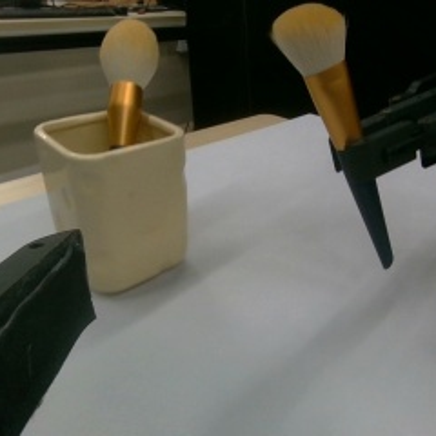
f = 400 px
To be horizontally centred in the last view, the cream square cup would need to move right.
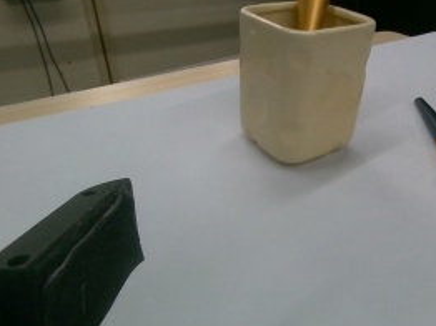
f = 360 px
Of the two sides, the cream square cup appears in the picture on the right.
